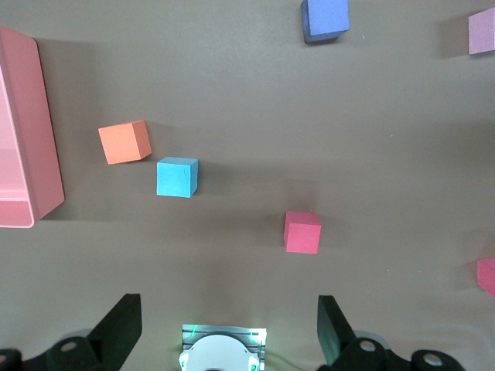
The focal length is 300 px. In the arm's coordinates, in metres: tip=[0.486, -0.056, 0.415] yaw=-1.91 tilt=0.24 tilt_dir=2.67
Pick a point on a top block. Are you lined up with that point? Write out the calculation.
Top block: pixel (326, 17)
Going straight down, the gripper lands at: (251, 149)
Offset right in the image ≈ 0.117 m
Offset up in the image ≈ 0.209 m
Image right, in the arm's axes = (cos(yaw), sin(yaw)) = (cos(-1.91), sin(-1.91)) = (-0.333, -0.943)
Image up, in the arm's axes = (-sin(yaw), cos(yaw)) = (0.943, -0.333)
Move = offset right × image right + offset up × image up = 0.117 × (-0.333, -0.943) + 0.209 × (0.943, -0.333) = (0.158, -0.180) m
Goal = tip + move = (0.486, -0.056) + (0.158, -0.180) = (0.644, -0.236) m
Distance to move = √(0.158² + (-0.180)²) = 0.240 m
Lined up (within 0.02 m)? 0.240 ≥ 0.02, so no
